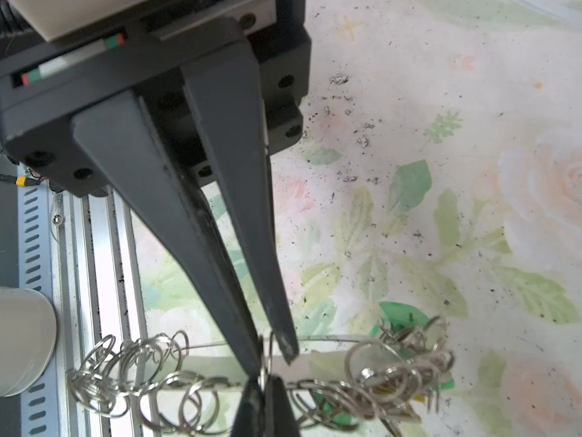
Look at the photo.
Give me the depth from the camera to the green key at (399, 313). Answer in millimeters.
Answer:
268mm
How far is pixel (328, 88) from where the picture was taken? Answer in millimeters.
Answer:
331mm
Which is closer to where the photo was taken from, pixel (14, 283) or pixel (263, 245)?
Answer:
pixel (263, 245)
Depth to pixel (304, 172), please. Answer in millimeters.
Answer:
312mm
